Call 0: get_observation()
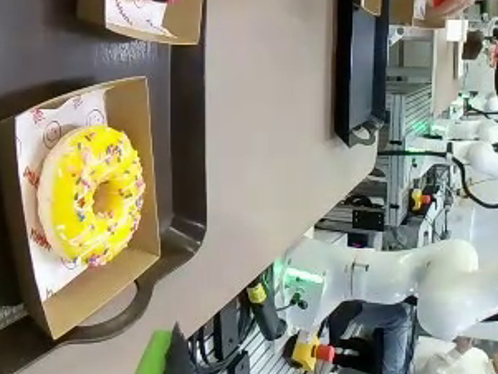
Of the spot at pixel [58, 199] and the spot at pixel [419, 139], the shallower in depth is the spot at pixel [58, 199].
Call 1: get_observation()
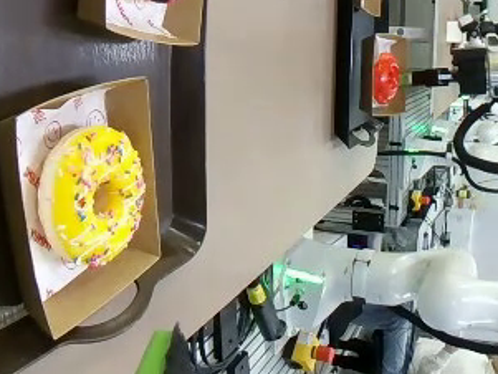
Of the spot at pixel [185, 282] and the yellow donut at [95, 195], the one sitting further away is the spot at pixel [185, 282].
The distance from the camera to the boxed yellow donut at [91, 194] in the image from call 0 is 0.381 meters.
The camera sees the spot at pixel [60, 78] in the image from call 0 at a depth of 0.394 meters.
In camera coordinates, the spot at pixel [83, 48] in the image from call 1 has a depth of 0.410 meters.
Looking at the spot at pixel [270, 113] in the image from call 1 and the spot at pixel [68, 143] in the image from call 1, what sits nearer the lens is the spot at pixel [68, 143] in the image from call 1.
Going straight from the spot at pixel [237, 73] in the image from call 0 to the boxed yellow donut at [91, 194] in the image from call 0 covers 0.304 meters.
